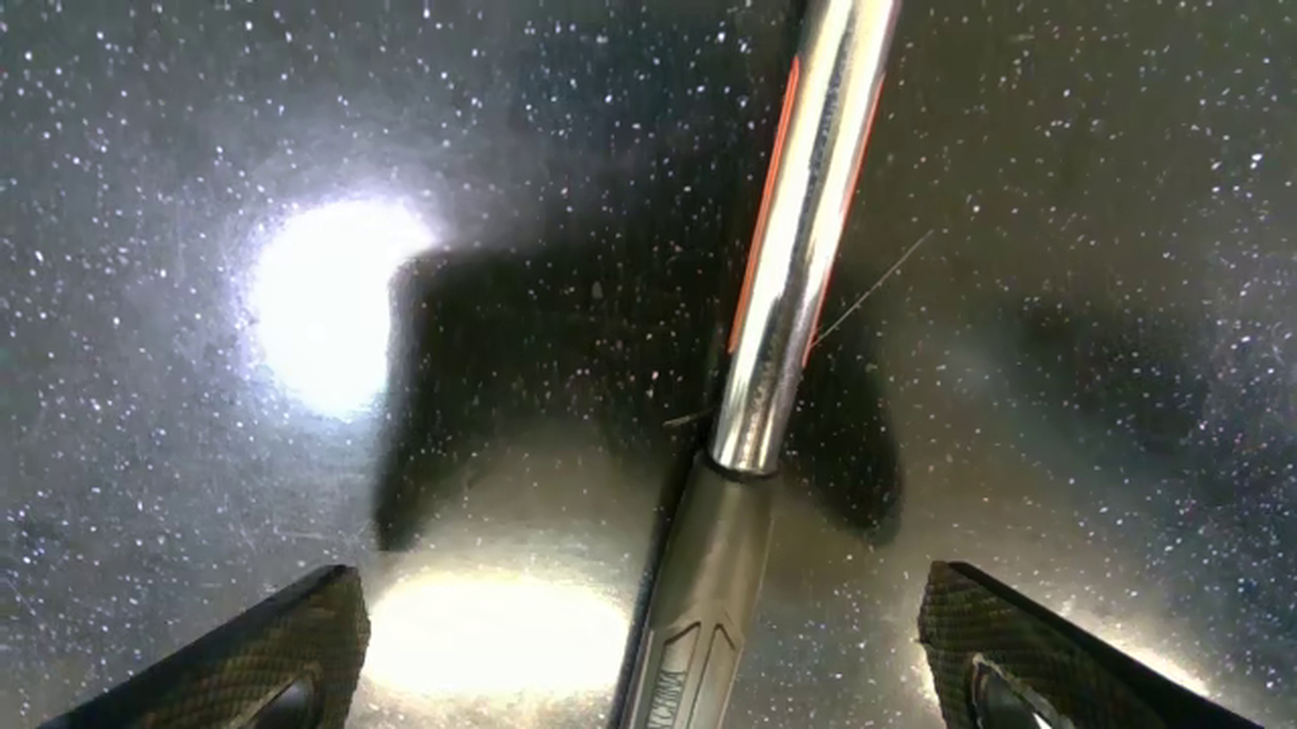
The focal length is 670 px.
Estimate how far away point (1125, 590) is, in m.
0.109
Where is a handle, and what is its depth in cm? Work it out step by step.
Position in the image: (718, 543)
Edge pixels: (655, 590), (752, 613)
Apparent span = sqrt((752 - 655)^2 + (613 - 590)^2) = 100 px
Real span ≈ 1.4 cm
Depth = focal length * real span / apparent span = 670 * 1.4 / 100 = 9.4 cm
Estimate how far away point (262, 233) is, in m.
0.086
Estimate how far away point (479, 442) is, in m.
0.097
